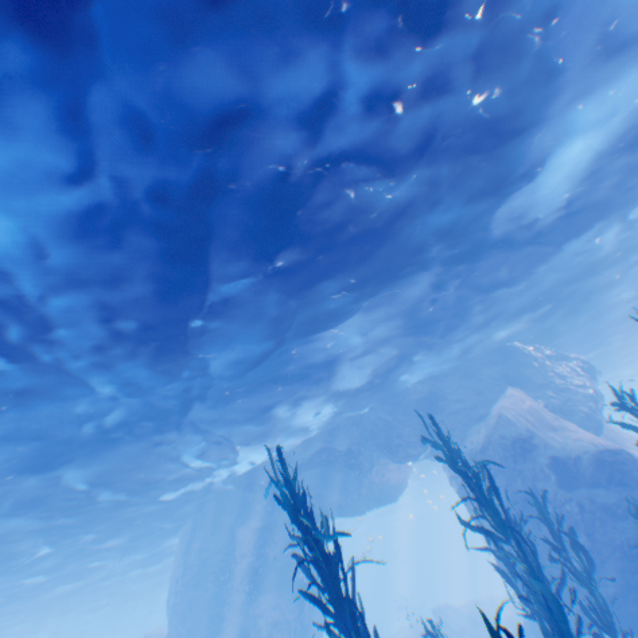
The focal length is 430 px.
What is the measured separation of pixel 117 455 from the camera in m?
14.8

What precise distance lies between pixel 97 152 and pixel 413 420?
16895mm

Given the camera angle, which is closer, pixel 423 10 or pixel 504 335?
pixel 423 10

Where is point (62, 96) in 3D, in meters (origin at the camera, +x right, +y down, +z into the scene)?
(-3.40, -2.95, 5.37)

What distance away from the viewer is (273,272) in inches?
390

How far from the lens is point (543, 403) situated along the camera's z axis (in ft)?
57.8

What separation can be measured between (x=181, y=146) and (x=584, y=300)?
18.2m

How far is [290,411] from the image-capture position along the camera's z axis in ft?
56.2

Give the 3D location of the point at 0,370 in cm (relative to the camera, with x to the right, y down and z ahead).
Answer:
(-708, 114, 916)

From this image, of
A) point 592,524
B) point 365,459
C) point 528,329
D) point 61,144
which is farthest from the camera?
point 365,459

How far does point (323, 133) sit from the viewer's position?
737 centimetres

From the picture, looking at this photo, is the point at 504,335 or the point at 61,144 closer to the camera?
the point at 61,144

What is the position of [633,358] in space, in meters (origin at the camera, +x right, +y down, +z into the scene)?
(22.07, 2.72, 32.08)

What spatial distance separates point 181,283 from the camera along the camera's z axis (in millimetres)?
9044

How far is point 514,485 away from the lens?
605 inches

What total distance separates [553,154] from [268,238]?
691cm

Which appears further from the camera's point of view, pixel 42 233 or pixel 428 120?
pixel 428 120

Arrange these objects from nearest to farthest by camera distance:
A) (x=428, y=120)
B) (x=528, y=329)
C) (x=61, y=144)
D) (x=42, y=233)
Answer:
(x=61, y=144), (x=42, y=233), (x=428, y=120), (x=528, y=329)

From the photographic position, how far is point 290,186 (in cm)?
803

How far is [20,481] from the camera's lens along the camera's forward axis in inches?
541

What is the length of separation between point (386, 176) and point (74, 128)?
18.6ft

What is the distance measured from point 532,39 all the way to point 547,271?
9.31 m

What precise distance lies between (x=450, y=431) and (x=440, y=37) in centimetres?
1511
